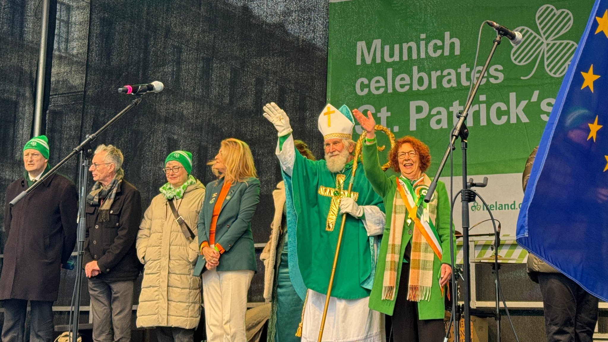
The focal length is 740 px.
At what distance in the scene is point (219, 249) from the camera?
5.18 m

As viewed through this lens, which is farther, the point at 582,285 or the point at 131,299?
the point at 131,299

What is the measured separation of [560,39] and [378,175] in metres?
2.70

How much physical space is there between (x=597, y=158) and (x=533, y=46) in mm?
3708

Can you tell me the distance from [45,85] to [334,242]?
4037 millimetres

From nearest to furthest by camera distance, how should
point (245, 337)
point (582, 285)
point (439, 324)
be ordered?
point (582, 285)
point (439, 324)
point (245, 337)

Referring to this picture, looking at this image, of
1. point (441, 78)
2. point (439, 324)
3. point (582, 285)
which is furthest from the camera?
point (441, 78)

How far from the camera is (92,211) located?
585 centimetres

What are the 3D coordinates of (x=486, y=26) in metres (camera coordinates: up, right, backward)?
(1.27, 1.60, -6.48)

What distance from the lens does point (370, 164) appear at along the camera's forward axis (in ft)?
14.1

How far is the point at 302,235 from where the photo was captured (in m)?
4.57

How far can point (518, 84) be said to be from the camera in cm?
621

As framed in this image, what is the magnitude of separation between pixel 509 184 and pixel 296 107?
6.61ft

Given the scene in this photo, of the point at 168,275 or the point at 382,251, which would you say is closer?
the point at 382,251

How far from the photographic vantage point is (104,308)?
5.57m

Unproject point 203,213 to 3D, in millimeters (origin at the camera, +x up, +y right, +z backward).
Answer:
(-315, -747, -5465)

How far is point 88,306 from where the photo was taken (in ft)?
22.5

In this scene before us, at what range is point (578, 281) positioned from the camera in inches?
108

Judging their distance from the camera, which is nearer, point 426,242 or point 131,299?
point 426,242

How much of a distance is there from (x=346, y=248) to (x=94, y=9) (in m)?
4.09

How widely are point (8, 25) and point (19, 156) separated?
131cm

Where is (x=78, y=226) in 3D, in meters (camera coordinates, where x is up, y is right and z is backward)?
(-0.36, -1.48, -4.84)

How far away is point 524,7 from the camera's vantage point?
6301 mm
